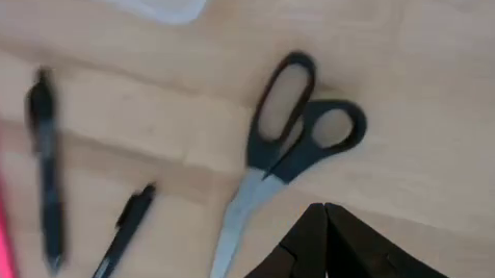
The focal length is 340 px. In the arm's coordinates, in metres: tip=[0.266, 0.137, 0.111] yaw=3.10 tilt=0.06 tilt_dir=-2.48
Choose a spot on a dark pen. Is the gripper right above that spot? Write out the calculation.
Dark pen: pixel (41, 99)
Going straight down, the gripper lands at: (299, 132)
Offset right in the picture ≈ -0.156 m
Offset up in the picture ≈ 0.022 m
Picture right, in the arm's axes = (cos(yaw), sin(yaw)) = (cos(3.10), sin(3.10)) = (-0.999, 0.042)
Picture up, in the arm's axes = (-sin(yaw), cos(yaw)) = (-0.042, -0.999)
Move = offset right × picture right + offset up × picture up = -0.156 × (-0.999, 0.042) + 0.022 × (-0.042, -0.999) = (0.155, -0.029) m
Goal = tip + move = (0.266, 0.137) + (0.155, -0.029) = (0.421, 0.108) m
Distance to move = √(0.155² + (-0.029)²) = 0.158 m
Lined up (within 0.02 m)? 0.158 ≥ 0.02, so no
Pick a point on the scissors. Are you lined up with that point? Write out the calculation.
Scissors: pixel (276, 167)
Going straight down, the gripper lands at: (299, 132)
Offset right in the picture ≈ -0.015 m
Offset up in the picture ≈ -0.023 m
Picture right, in the arm's axes = (cos(yaw), sin(yaw)) = (cos(3.10), sin(3.10)) = (-0.999, 0.042)
Picture up, in the arm's axes = (-sin(yaw), cos(yaw)) = (-0.042, -0.999)
Move = offset right × picture right + offset up × picture up = -0.015 × (-0.999, 0.042) + (-0.023) × (-0.042, -0.999) = (0.016, 0.022) m
Goal = tip + move = (0.266, 0.137) + (0.016, 0.022) = (0.282, 0.159) m
Distance to move = √(0.016² + 0.022²) = 0.027 m
Lined up (within 0.02 m)? 0.027 ≥ 0.02, so no
